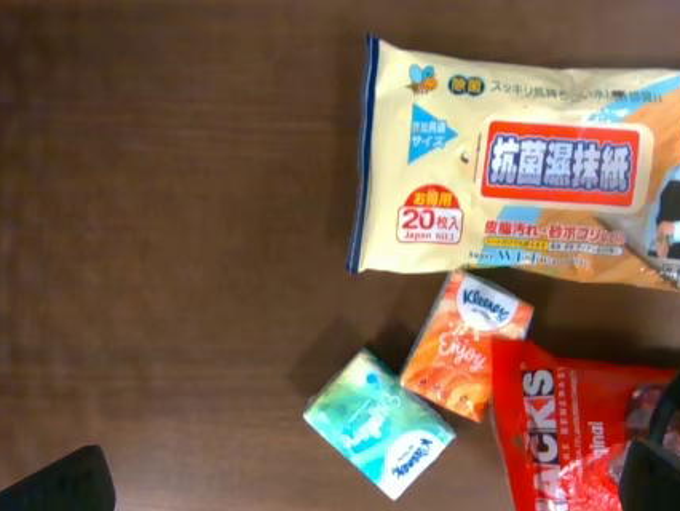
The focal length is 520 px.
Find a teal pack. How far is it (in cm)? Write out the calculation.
Position in the image: (377, 423)
Edges: (331, 380), (424, 467)
Size in the image = √((424 − 331)² + (467 − 380)²) = 127 px
Physical size ≈ 7.3 cm
Depth = focal length × physical size ÷ size in the image = 520 × 7.3 ÷ 127 = 29.9 cm
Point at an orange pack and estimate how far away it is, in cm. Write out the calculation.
Position in the image: (481, 313)
Edges: (437, 403), (496, 286)
Size in the image = √((496 − 437)² + (403 − 286)²) = 131 px
Physical size ≈ 7.6 cm
Depth = focal length × physical size ÷ size in the image = 520 × 7.6 ÷ 131 = 30.2 cm
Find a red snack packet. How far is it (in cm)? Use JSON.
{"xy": [569, 401], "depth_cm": 27.7}
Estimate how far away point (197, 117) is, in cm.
34.2
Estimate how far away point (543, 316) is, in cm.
32.1
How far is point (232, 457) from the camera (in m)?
0.333
